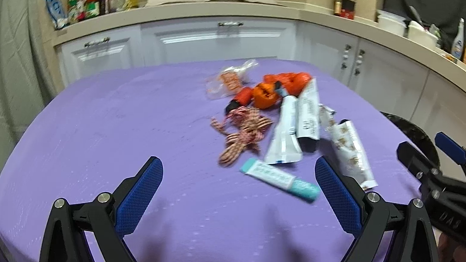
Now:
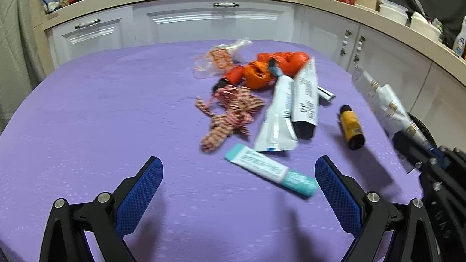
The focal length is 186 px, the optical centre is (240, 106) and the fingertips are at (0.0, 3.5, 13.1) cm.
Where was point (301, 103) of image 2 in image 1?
[304, 121]
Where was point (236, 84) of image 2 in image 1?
[246, 104]
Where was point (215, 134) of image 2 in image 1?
[231, 150]
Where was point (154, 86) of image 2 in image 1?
[169, 107]
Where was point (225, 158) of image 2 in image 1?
[241, 170]
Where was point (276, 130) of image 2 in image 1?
[283, 145]
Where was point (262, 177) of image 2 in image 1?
[273, 186]
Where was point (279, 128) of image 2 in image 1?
[286, 143]
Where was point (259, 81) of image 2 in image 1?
[266, 102]
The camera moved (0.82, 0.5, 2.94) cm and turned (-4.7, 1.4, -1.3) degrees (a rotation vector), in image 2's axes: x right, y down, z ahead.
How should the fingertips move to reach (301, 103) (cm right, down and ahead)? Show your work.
Match in image 1: (304, 121)
Lens distortion: small
With the camera's turn undone = (304, 121) rotated by (4.7, -1.4, 1.3) degrees = (299, 107)
Disparity in y = 107 − 103 = 4 px, too small to triangulate
Estimated depth ≈ 20.1 cm
Right of the camera ≈ 6.8 cm
Down from the camera ≈ -0.4 cm
From the fingertips = (right, down, depth) − fingertips = (6.8, -0.4, 20.1) − (0.0, 3.5, 13.1) = (6.8, -3.9, 7.0) cm
Would the fingertips close on that exact spot? no
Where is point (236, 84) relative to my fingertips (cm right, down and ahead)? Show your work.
Match in image 1: (246, 104)
Lens distortion: small
With the camera's turn undone = (246, 104) rotated by (4.7, -1.4, 1.3) degrees = (242, 89)
Disparity in x = 242 − 236 = 6 px, too small to triangulate
Estimated depth ≈ 27.5 cm
Right of the camera = (x − centre x) × depth ÷ focal length = (236 − 240) × 27.5 ÷ 186 = -0.6 cm
Down from the camera = (y − centre y) × depth ÷ focal length = (84 − 106) × 27.5 ÷ 186 = -3.3 cm
From the fingertips = (right, down, depth) − fingertips = (-0.6, -3.3, 27.5) − (0.0, 3.5, 13.1) = (-0.6, -6.8, 14.4) cm
Would the fingertips close on that exact spot? no
